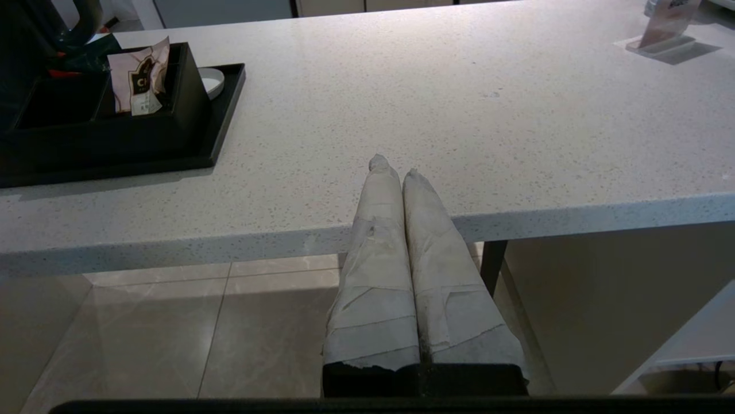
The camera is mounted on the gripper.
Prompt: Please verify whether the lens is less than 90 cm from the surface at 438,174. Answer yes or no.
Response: yes

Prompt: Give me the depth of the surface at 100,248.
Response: roughly 33.5 cm

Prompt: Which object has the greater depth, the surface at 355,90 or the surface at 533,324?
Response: the surface at 533,324

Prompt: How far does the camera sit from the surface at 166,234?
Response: roughly 33.4 cm

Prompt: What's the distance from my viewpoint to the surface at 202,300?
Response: roughly 137.1 cm

